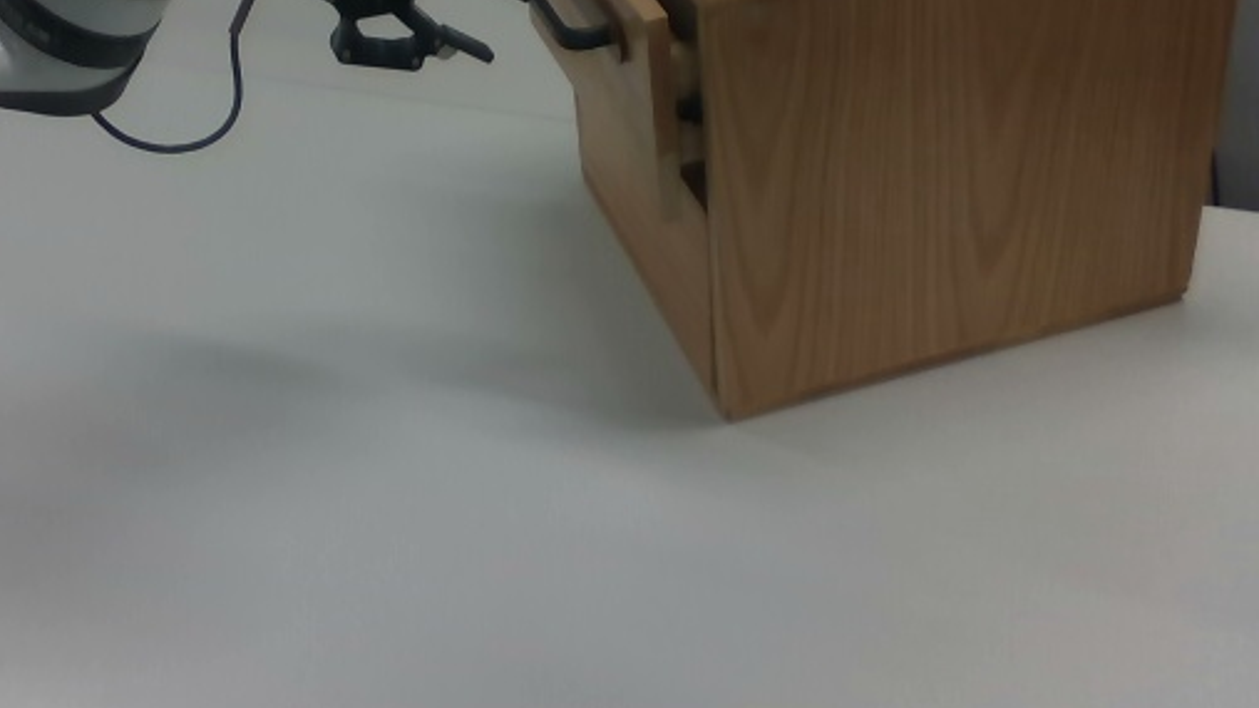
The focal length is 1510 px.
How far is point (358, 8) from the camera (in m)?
0.96
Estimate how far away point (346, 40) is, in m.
0.98
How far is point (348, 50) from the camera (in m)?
0.97
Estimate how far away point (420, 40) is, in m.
0.99
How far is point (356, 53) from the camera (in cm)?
97.5
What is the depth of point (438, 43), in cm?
98.7
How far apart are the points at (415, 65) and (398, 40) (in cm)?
2.3
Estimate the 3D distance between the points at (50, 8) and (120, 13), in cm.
3.6
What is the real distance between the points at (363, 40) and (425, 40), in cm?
4.2
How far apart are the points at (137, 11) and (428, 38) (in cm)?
23.1
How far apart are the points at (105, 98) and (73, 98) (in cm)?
2.6
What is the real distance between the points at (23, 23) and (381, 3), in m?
0.24
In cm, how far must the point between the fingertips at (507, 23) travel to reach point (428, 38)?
5.9
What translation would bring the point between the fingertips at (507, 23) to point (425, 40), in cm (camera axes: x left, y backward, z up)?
5.4, 2.4, -1.4
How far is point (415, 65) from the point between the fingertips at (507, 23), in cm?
7.0
